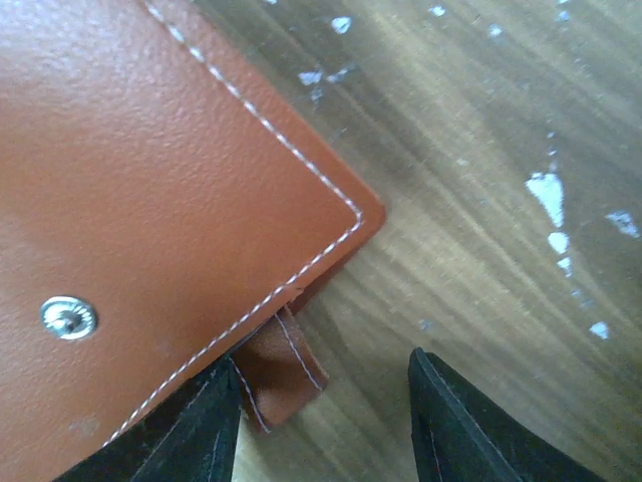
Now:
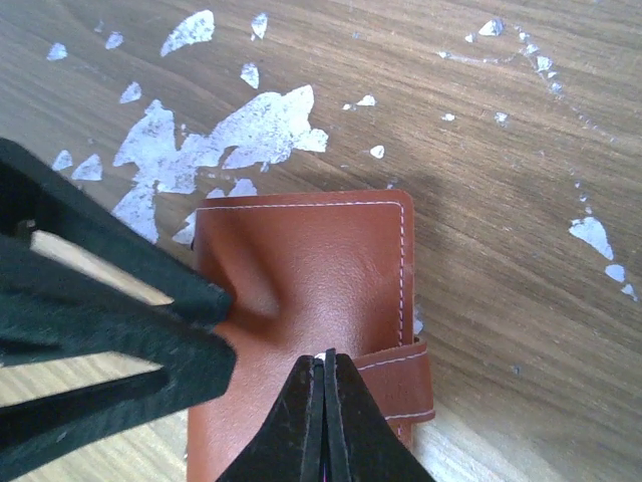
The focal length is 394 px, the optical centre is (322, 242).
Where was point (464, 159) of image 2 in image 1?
[440, 66]
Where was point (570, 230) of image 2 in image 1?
[527, 183]
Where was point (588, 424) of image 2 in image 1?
hidden
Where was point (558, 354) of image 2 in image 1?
[473, 318]
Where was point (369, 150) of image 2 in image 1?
[331, 19]
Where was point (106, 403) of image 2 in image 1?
moved
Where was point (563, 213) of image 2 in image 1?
[526, 162]
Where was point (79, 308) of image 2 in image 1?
moved
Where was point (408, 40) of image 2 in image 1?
out of view
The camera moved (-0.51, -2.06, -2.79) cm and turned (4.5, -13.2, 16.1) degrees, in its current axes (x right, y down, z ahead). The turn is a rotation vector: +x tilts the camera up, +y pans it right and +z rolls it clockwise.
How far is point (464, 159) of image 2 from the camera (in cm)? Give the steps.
In image 1: (440, 66)
Lens distortion: small
Corrected for the turn = (440, 66) rotated by (-4.5, 13.2, -16.1) degrees = (486, 49)
Disparity in y = 49 - 159 = -110 px
Pixels from centre = 49 - 242 = -193 px
Depth = (focal length * move down - pixels from centre * move ahead) / disparity = (394 * (-2.06) - (-193) * (-2.79)) / (-110) = (-811.64 - 538.47) / (-110) = -1350.11 / (-110) = 12.3 cm
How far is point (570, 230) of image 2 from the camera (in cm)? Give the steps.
In image 1: (527, 183)
Lens distortion: small
Corrected for the turn = (527, 183) rotated by (-4.5, 13.2, -16.1) degrees = (629, 131)
Disparity in y = 131 - 230 = -99 px
Pixels from centre = 131 - 242 = -111 px
Depth = (focal length * move down - pixels from centre * move ahead) / disparity = (394 * (-2.06) - (-111) * (-2.79)) / (-99) = (-811.64 - 309.69) / (-99) = -1121.33 / (-99) = 11.3 cm
